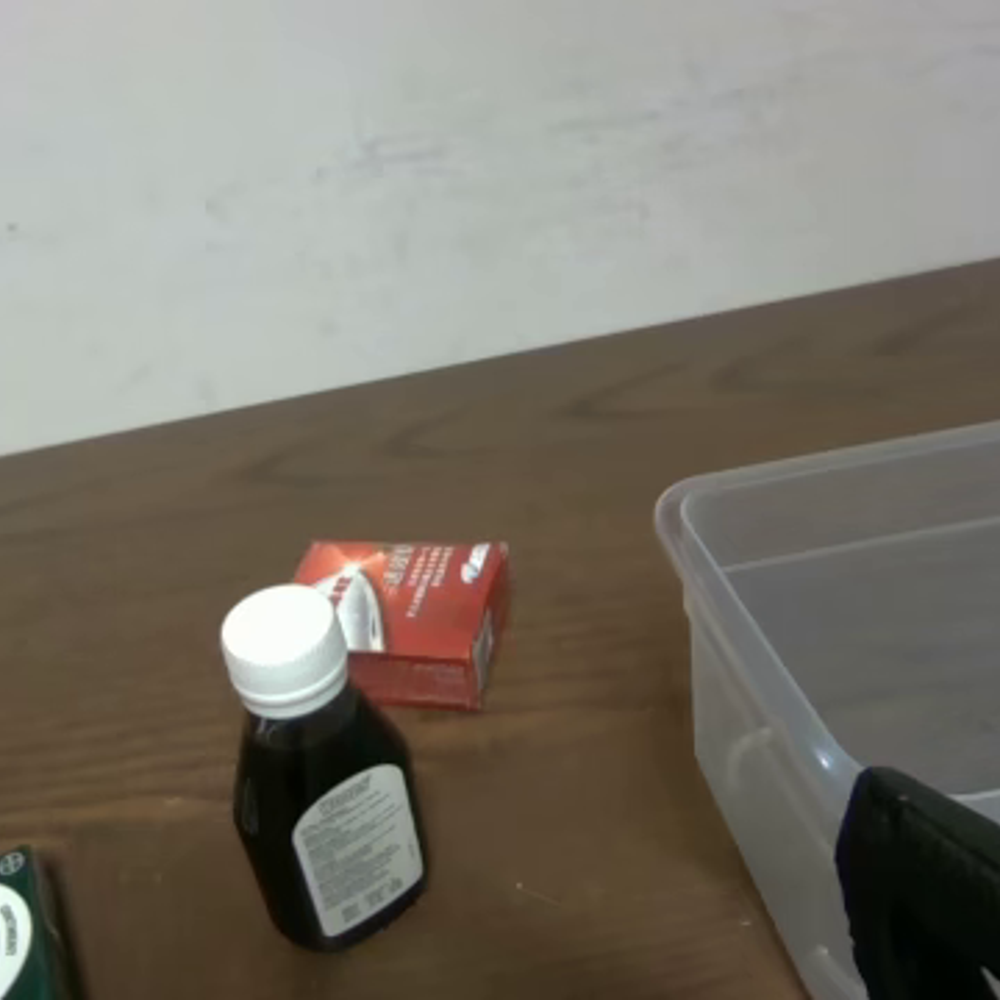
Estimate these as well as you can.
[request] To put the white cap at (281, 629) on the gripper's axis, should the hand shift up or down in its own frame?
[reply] It's down.
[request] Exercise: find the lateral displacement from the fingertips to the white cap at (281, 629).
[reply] That's 2.6cm to the left.
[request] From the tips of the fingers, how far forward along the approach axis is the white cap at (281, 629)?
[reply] That'd be 11.5cm.
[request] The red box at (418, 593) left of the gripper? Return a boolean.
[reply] false
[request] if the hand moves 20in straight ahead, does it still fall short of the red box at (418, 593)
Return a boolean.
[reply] false
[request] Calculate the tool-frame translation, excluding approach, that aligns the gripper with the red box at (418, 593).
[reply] Shift 1.1cm to the right and 11.4cm down.
